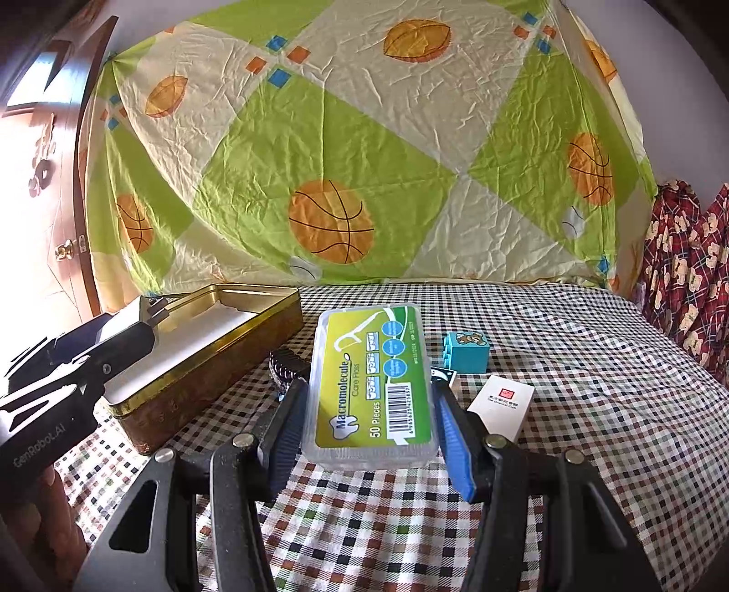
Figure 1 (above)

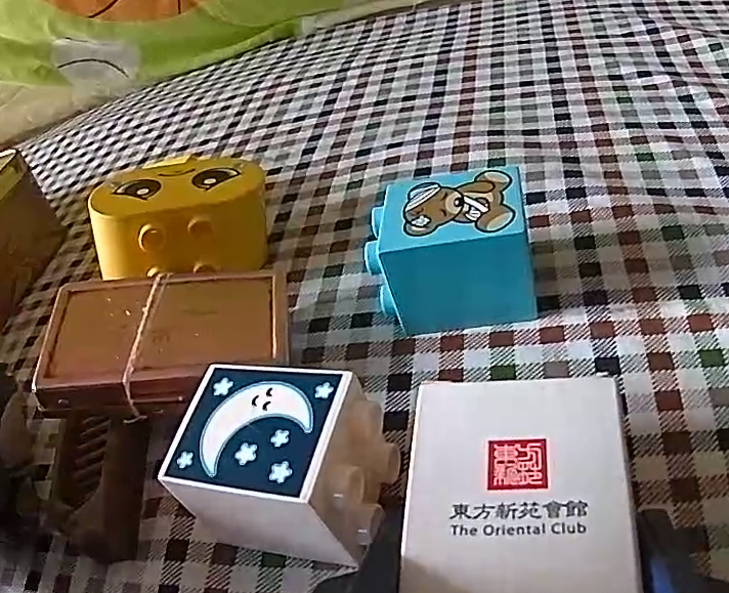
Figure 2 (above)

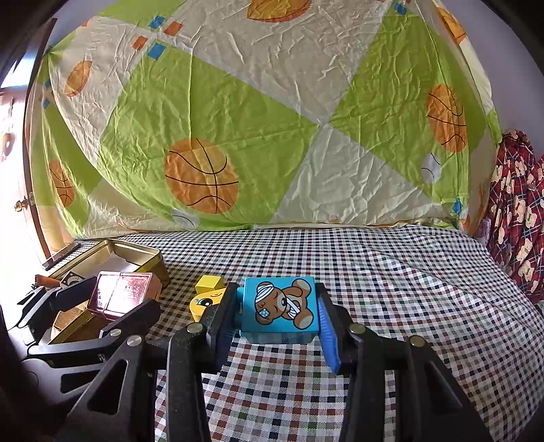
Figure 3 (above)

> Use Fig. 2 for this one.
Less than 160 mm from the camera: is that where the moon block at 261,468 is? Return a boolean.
true
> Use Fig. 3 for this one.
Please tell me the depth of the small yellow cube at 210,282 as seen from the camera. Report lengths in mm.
240
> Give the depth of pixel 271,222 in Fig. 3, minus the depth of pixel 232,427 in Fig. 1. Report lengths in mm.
221
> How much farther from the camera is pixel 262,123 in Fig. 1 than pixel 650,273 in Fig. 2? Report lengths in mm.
241
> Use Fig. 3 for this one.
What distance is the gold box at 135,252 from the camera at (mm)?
308
